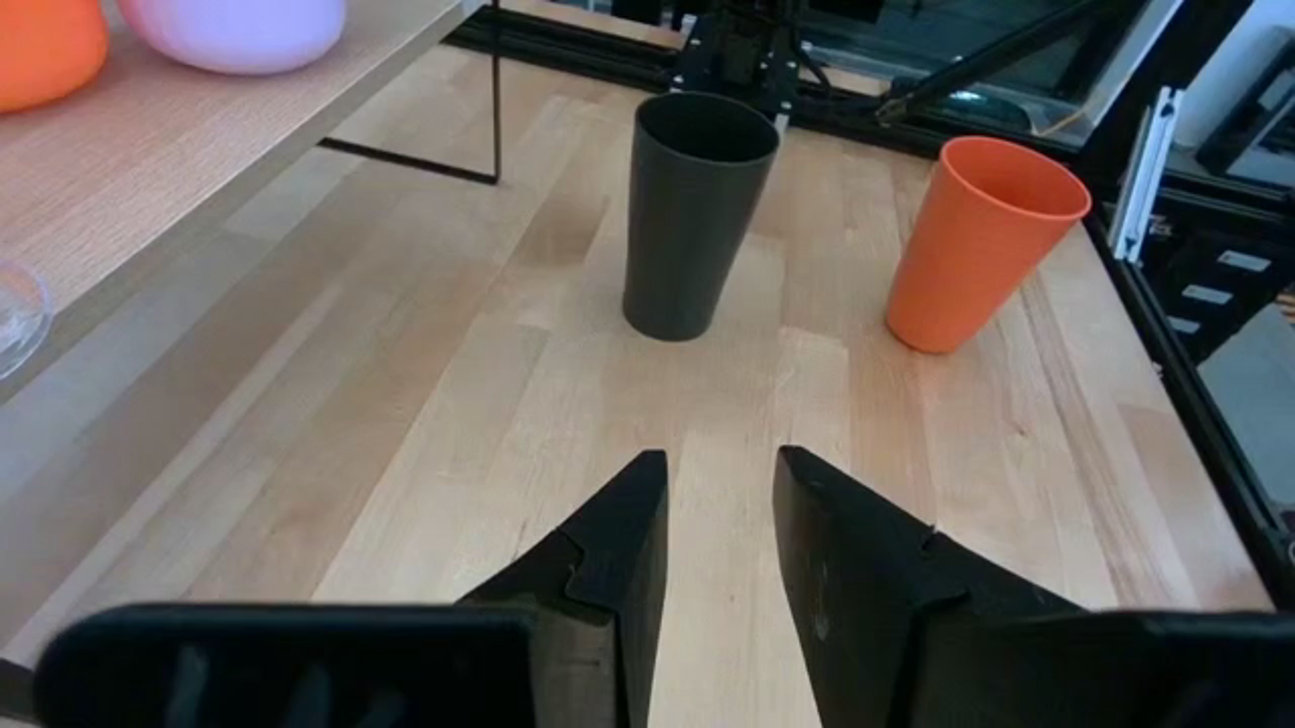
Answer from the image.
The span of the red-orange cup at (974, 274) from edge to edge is 7.4 cm.
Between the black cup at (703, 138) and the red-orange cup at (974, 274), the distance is 17.8 cm.
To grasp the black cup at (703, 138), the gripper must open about 6.4 cm.
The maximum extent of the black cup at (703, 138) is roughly 14.2 cm.
